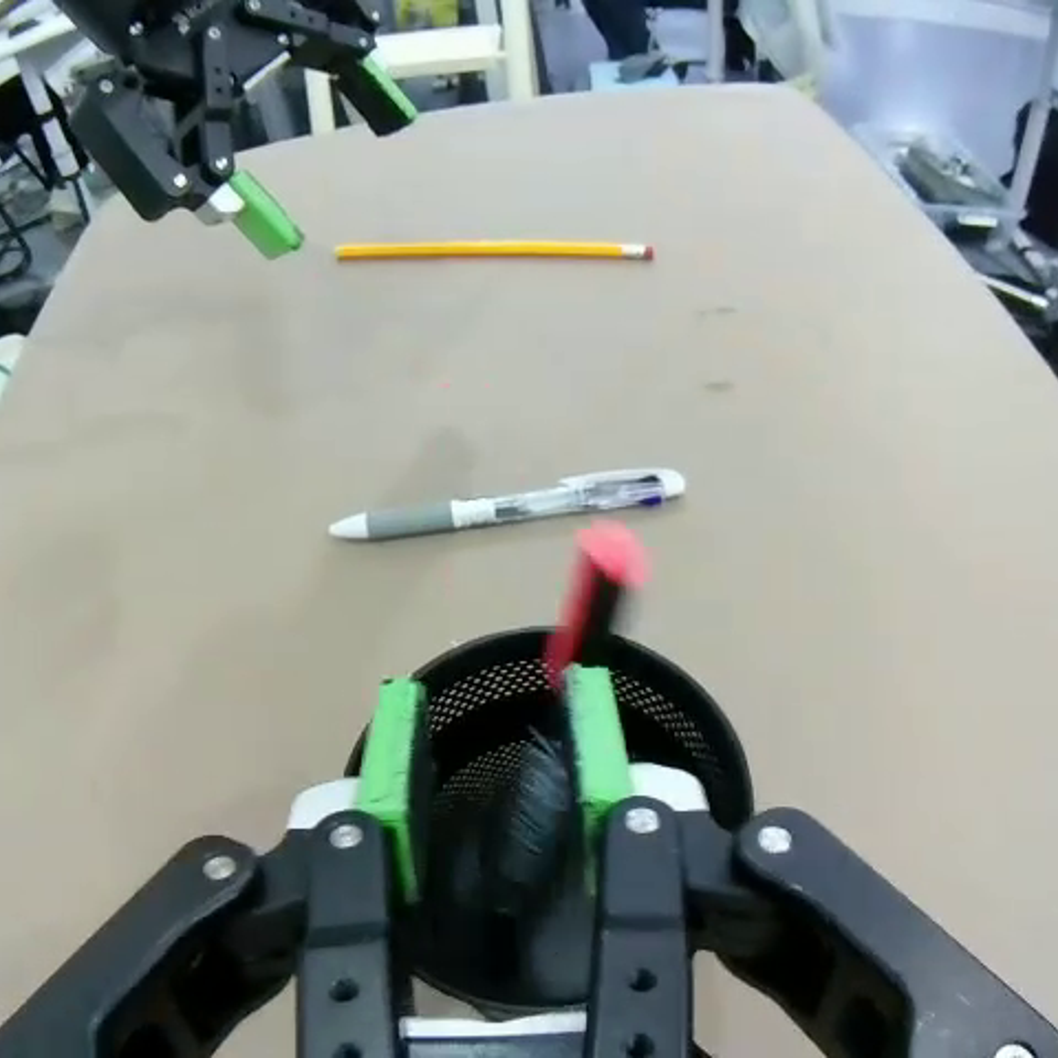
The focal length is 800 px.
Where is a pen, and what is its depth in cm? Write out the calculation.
Pixel: (609, 490)
Edge pixels: (331, 526), (683, 481)
Size in pixels = sqrt((683 - 331)**2 + (526 - 481)**2) = 355 px
Real size ~ 14.2 cm
Depth = focal length * real size / size in pixels = 800 * 14.2 / 355 = 32.0 cm
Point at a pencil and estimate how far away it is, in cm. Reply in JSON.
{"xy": [516, 247], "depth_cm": 43.3}
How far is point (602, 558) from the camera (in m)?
0.157
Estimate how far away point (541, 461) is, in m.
0.336
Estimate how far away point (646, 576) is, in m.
0.295
